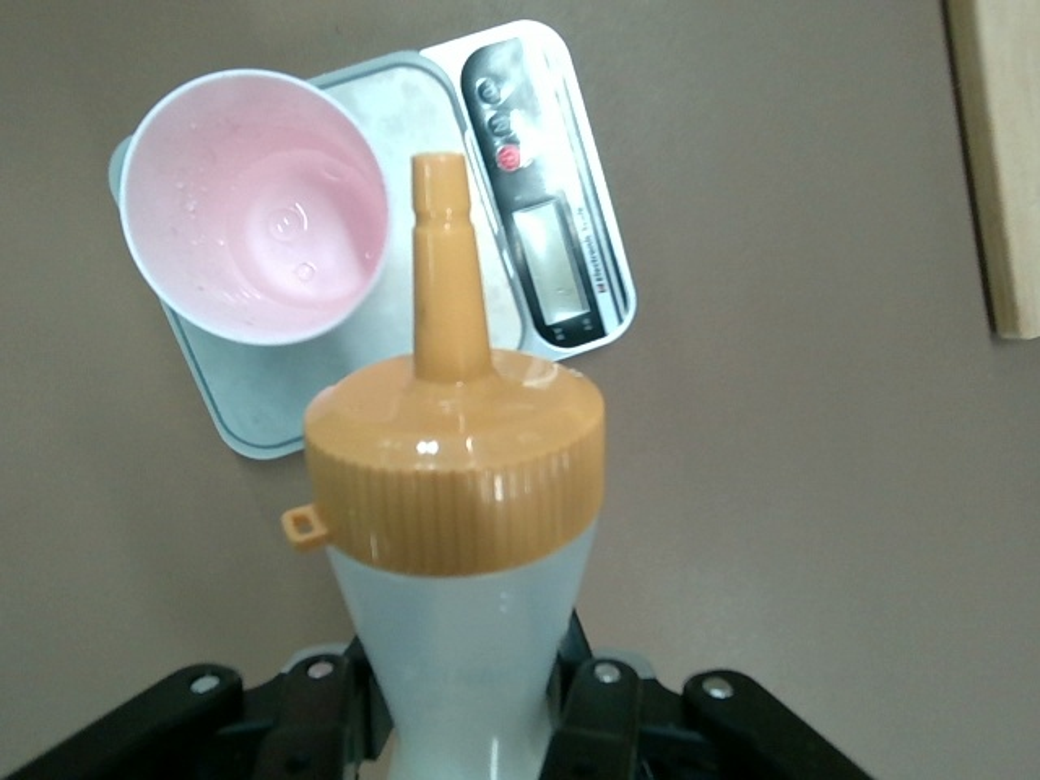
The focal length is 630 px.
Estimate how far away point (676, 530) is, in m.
0.353
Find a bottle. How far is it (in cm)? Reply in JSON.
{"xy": [457, 450], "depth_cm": 8.9}
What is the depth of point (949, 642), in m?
0.391
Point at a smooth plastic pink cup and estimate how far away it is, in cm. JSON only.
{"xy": [254, 194], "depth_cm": 23.7}
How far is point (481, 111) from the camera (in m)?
0.279
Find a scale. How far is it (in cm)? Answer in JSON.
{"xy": [493, 96], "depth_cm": 27.8}
